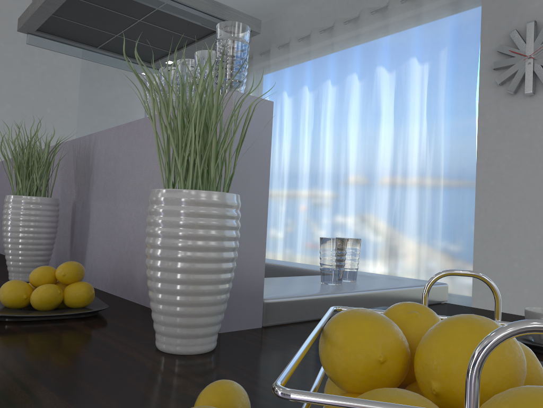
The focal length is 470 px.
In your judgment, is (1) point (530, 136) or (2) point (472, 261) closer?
(1) point (530, 136)

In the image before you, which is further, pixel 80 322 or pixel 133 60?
pixel 133 60

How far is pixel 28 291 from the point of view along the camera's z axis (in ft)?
3.00

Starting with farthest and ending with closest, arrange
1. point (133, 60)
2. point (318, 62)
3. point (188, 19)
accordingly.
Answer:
1. point (318, 62)
2. point (133, 60)
3. point (188, 19)

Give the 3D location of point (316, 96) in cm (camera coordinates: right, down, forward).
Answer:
(47, -110, 483)

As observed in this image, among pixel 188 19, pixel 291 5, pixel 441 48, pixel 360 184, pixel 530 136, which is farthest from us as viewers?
pixel 291 5

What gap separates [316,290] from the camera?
1.08 m

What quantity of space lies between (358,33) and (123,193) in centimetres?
383

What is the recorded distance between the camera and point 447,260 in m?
3.67

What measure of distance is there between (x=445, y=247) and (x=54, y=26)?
3063 millimetres

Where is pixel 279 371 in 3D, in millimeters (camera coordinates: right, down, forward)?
(11, 231, 648)

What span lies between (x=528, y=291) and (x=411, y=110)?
5.66 feet

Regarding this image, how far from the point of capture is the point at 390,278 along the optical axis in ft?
4.71

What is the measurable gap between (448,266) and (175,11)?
8.92 feet

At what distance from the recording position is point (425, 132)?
3851mm

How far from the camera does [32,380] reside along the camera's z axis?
0.56 metres

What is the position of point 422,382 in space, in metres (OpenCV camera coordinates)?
(0.08, 0.09, 0.24)

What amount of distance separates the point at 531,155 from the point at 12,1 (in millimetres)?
4017

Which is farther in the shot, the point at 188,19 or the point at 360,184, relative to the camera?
the point at 360,184

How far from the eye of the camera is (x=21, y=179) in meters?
1.39

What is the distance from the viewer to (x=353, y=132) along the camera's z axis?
4.44m

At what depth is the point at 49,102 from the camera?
385 centimetres

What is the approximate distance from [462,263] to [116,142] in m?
3.00
